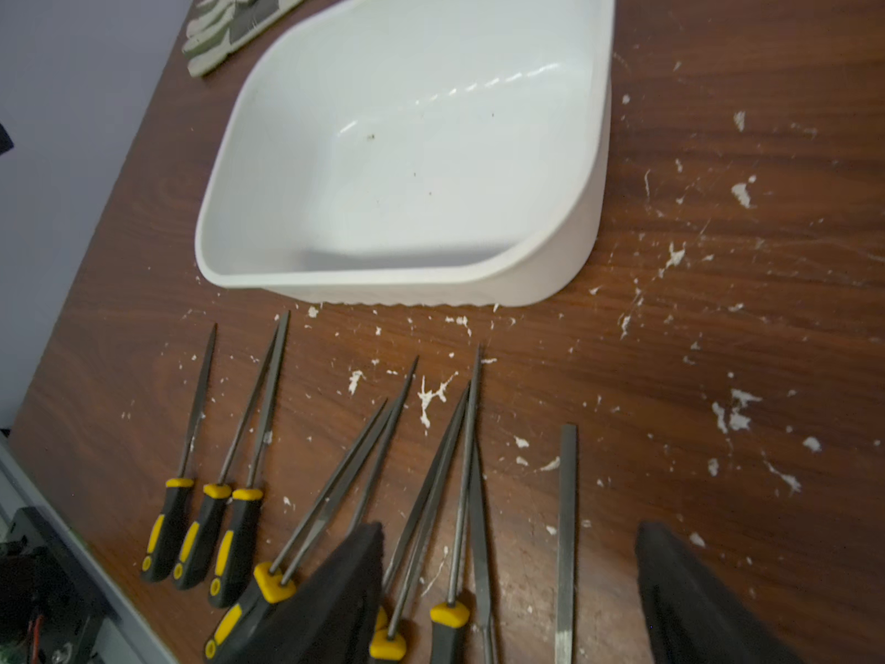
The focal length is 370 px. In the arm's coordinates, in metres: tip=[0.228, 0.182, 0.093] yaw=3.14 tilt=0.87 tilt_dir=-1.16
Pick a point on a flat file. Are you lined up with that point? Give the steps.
Flat file: pixel (568, 518)
Spot straight below the gripper: (573, 512)
Error right in the image ≈ -0.003 m
Error up in the image ≈ -0.003 m
Image right, in the arm's axes = (cos(yaw), sin(yaw)) = (cos(3.14), sin(3.14)) = (-1.000, 0.002)
Image up, in the arm's axes = (-sin(yaw), cos(yaw)) = (-0.002, -1.000)
Move = error right × image right + error up × image up = -0.003 × (-1.000, 0.002) + (-0.003) × (-0.002, -1.000) = (0.003, 0.003) m
New position = tip + move = (0.228, 0.182) + (0.003, 0.003) = (0.231, 0.185) m
Distance to move = √(0.003² + 0.003²) = 0.004 m
Lined up (within 0.02 m)? 0.004 < 0.02, so yes
